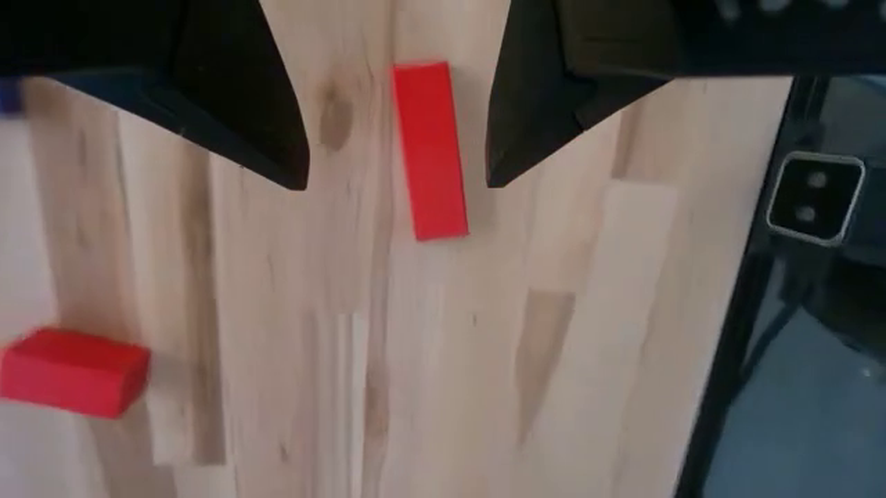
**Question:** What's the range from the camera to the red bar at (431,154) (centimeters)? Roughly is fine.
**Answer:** 23

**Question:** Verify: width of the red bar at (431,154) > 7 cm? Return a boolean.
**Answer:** false

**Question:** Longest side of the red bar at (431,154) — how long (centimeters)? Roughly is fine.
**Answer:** 9

